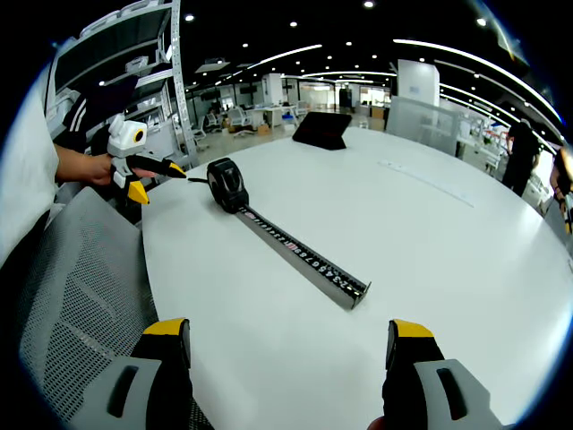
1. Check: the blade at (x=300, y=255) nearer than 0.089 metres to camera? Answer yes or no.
No.
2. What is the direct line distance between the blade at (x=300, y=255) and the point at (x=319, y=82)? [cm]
~662.4 centimetres
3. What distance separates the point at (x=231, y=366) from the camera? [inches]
Depth: 4.9 inches.
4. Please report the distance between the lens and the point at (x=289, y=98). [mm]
Around 4790 millimetres.
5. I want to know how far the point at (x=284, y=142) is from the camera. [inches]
26.2 inches, roughly.
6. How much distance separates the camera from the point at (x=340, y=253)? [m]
0.225 metres or so.
